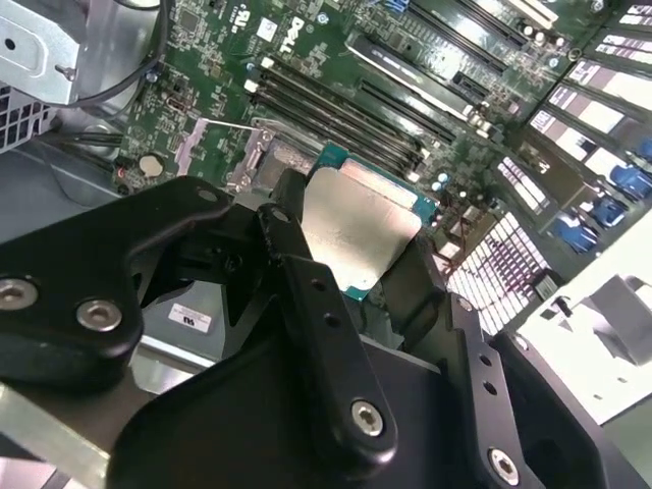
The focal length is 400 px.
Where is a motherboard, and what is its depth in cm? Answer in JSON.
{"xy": [422, 86], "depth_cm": 24.8}
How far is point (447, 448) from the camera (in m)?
0.073
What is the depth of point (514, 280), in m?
0.286
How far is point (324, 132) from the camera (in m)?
0.336
